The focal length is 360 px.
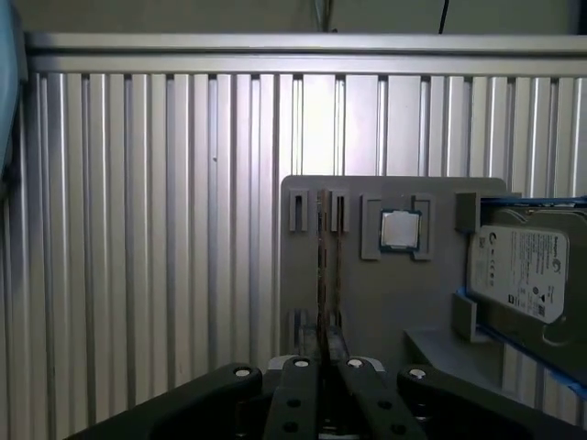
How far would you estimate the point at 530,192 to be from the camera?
0.336 metres

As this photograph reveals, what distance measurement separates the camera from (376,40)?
1.075 feet

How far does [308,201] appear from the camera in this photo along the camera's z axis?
1.067ft

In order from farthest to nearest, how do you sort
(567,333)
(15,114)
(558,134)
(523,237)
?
(558,134)
(15,114)
(523,237)
(567,333)

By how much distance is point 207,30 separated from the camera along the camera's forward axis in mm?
337

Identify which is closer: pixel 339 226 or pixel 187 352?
pixel 339 226

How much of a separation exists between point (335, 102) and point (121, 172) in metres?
0.210

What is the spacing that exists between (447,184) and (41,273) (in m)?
0.391

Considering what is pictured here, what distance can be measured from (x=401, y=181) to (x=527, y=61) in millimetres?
162

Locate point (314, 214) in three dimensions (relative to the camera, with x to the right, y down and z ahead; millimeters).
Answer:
(18, -8, 326)

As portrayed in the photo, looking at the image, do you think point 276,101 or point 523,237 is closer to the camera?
point 523,237

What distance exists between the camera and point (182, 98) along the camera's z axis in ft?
1.099

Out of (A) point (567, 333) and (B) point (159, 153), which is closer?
(A) point (567, 333)

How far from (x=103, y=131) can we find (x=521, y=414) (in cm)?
36.8

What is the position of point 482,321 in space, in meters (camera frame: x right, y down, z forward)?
(0.158, 0.081, 0.301)

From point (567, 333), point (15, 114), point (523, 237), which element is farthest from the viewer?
point (15, 114)

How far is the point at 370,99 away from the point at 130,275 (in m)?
0.281

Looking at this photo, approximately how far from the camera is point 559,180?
13.21 inches

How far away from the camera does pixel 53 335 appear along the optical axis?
1.148ft

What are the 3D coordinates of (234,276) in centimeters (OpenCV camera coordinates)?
(-5.7, 4.9, 34.3)

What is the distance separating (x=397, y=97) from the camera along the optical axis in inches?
13.11

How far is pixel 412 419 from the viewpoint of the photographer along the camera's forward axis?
8.1 cm

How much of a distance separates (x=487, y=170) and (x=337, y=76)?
0.165 metres
